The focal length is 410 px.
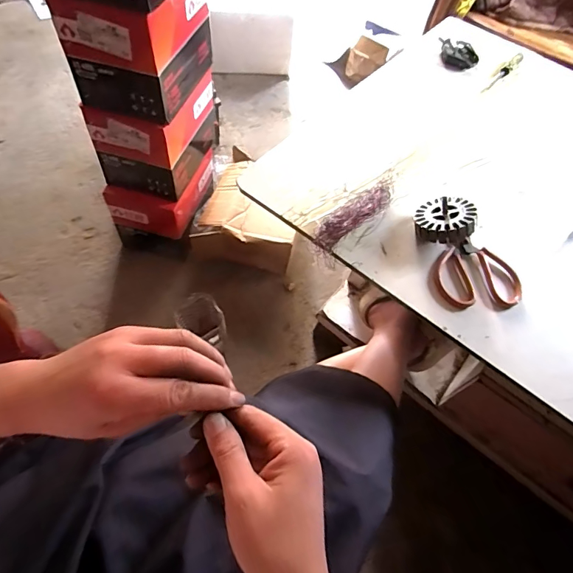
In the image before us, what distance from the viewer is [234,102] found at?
145.2 cm

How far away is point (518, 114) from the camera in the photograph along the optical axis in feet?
2.734

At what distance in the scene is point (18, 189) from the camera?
4.020 feet

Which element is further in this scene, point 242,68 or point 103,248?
point 242,68

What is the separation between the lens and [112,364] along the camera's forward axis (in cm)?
25.9

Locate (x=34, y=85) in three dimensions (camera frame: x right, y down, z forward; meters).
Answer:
(-0.894, -0.713, 1.457)

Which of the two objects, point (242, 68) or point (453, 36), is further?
point (242, 68)

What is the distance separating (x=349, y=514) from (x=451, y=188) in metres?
0.540

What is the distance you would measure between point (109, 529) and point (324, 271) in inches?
32.43

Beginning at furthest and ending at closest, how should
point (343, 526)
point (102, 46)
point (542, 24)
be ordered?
1. point (542, 24)
2. point (102, 46)
3. point (343, 526)

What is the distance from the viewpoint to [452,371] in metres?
0.916

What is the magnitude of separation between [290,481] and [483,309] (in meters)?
0.453

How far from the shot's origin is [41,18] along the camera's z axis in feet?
5.588

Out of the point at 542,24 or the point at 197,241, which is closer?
the point at 197,241

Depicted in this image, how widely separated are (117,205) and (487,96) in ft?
2.787

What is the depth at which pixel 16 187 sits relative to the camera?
1.227 meters

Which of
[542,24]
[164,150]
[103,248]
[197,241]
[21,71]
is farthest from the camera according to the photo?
[21,71]

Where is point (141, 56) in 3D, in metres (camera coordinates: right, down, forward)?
(-0.245, -0.390, 0.700)

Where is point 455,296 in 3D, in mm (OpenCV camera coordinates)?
(243, 14, 597)

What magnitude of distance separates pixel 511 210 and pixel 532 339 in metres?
0.232

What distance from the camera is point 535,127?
820 mm

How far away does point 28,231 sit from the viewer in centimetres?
114.6

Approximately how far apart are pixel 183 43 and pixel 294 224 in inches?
17.13
